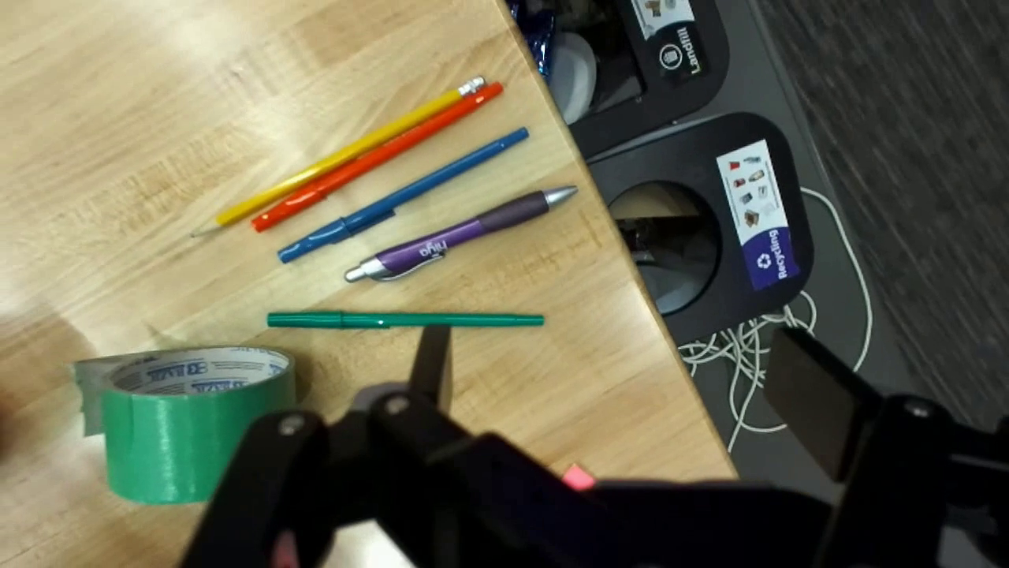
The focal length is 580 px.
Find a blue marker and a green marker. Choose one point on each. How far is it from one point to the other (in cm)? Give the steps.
Blue marker: pixel (417, 187), depth ≈ 31.3 cm
Green marker: pixel (474, 319), depth ≈ 33.1 cm
Offset across the image ≈ 7.9 cm
Depth offset = 33.1 - 31.3 = 1.8 cm
Total distance = sqrt(offset across the image^2 + depth offset^2) = sqrt(7.9^2 + 1.8^2) = 8.1 cm
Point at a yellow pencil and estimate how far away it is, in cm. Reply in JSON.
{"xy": [340, 160], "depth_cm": 30.5}
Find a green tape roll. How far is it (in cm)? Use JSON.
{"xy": [176, 441], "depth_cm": 24.1}
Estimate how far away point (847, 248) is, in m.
1.42
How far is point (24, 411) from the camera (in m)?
0.31
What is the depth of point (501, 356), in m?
0.34
